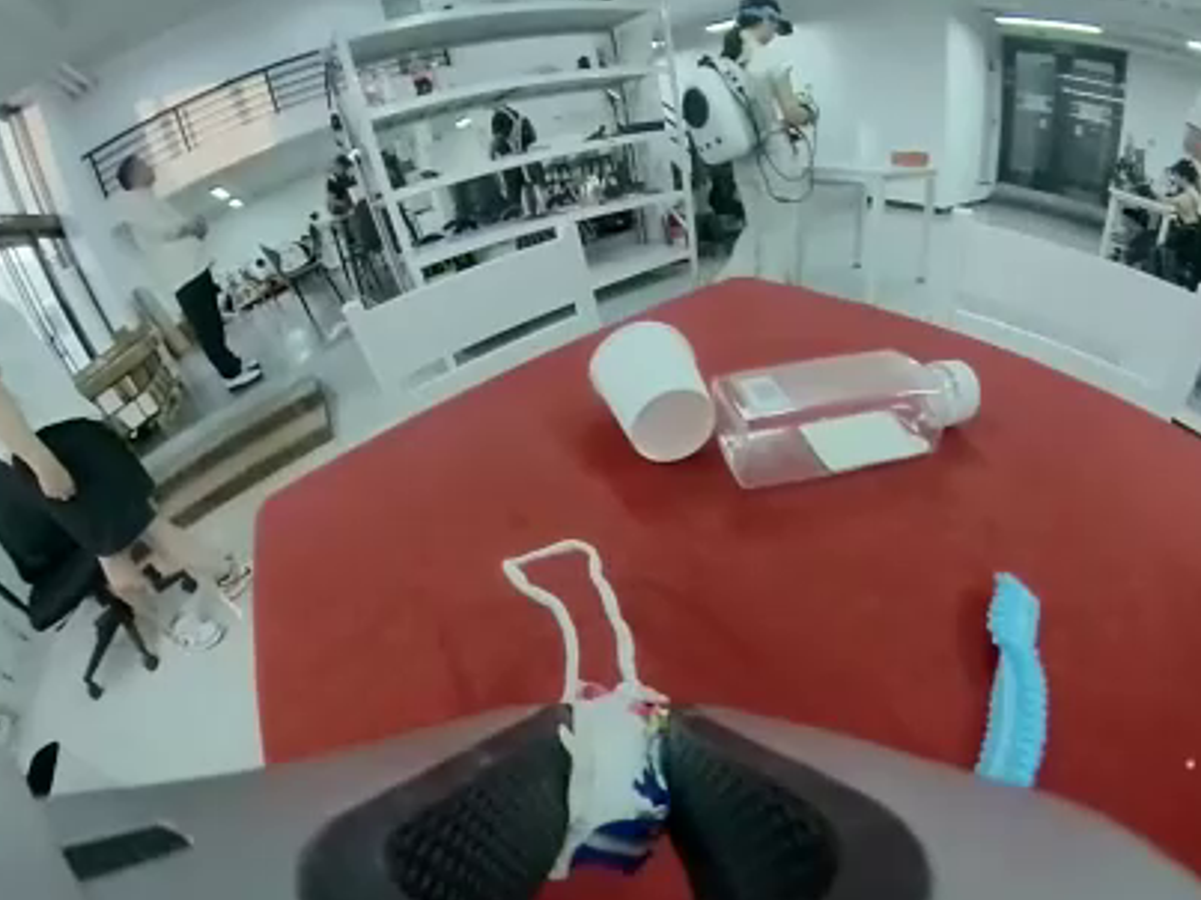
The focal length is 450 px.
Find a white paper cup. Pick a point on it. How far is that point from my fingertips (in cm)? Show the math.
Where the fingertips would meet: at (600, 701), depth ≈ 10.7 cm
White paper cup: at (645, 376), depth ≈ 25.3 cm
Forward = object depth − fingertip depth = 25.3 − 10.7 = 14.6 cm
Right of the fingertips ≈ 1.7 cm
Down from the fingertips ≈ -11.8 cm
Distance = √(forward² + right² + down²) = √(14.6² + 1.7² + (-11.8)²) = 18.8 cm
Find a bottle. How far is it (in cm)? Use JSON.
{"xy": [818, 418], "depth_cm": 23.1}
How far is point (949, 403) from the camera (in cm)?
23.9
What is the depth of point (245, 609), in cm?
131.0
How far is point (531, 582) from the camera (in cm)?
22.5
